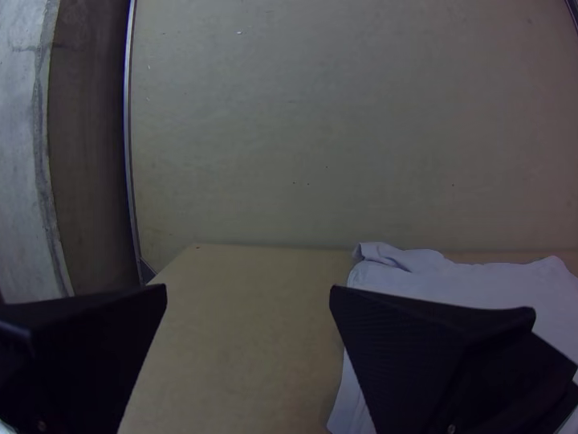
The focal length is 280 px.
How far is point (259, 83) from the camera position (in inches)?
19.90

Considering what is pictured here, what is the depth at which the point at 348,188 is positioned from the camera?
21.97 inches

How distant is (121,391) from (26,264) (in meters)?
0.642

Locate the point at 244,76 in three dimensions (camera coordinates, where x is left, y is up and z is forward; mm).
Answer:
(81, 281, 501)

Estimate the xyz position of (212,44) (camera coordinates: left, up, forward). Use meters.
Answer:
(0.146, 0.360, 0.480)

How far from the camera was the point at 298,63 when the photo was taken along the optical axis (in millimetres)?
491

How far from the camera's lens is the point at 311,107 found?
0.517 metres

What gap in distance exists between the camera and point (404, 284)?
35.4 cm

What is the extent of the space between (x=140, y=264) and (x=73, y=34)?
0.582m

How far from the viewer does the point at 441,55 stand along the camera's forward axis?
464mm

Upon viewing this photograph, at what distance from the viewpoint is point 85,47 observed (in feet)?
1.241

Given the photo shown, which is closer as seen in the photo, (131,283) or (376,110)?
(376,110)

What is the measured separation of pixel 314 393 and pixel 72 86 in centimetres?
63.0

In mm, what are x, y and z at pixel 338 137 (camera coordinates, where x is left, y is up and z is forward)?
(-101, 156, 532)

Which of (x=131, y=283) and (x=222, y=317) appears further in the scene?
(x=131, y=283)

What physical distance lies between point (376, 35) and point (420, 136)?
227mm

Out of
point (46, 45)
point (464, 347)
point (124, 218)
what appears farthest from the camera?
point (124, 218)

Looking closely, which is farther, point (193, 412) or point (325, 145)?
point (325, 145)

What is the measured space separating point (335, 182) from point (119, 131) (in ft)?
1.667

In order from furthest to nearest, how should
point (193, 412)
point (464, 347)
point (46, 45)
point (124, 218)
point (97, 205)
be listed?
point (124, 218)
point (97, 205)
point (46, 45)
point (193, 412)
point (464, 347)

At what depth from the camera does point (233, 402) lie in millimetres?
190

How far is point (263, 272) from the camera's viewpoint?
16.55 inches

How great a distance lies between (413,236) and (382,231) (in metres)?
0.077
